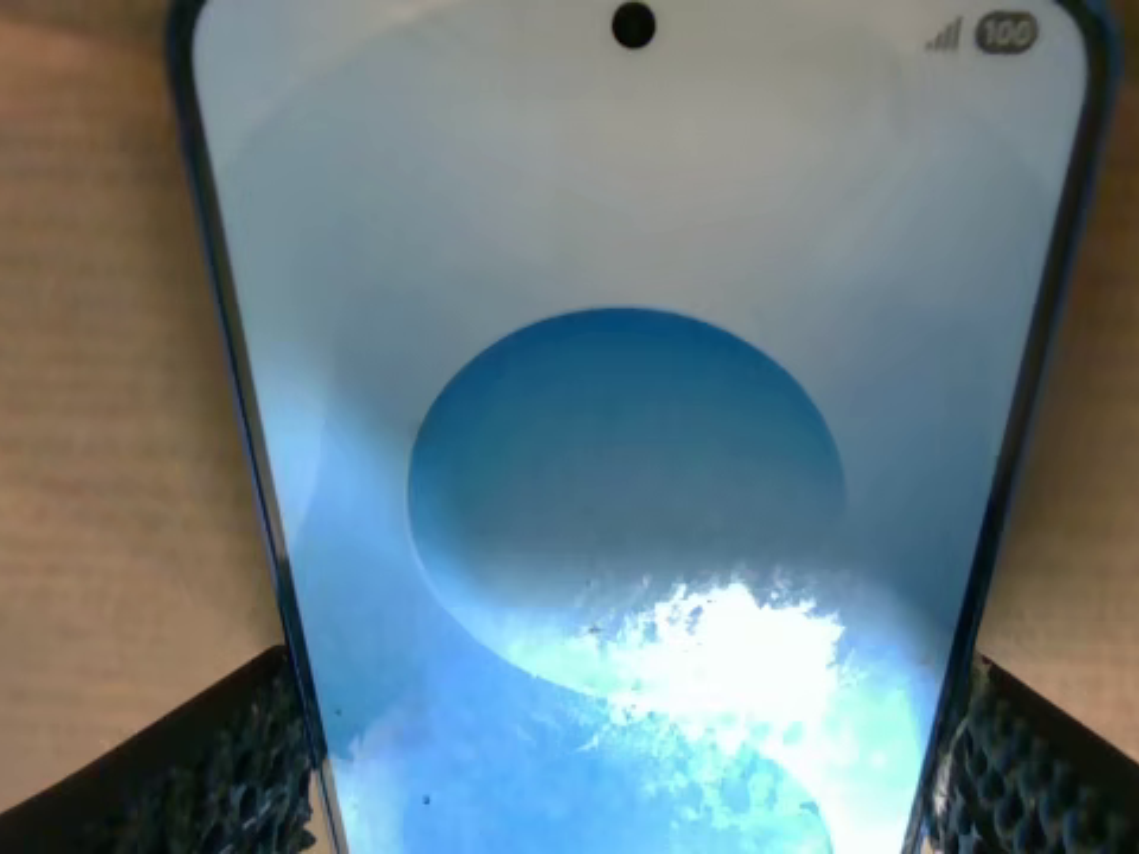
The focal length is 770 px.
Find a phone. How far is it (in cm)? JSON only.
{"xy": [639, 245], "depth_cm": 7.0}
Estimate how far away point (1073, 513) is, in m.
0.08
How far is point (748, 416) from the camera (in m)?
0.08
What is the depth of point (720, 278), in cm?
7.1
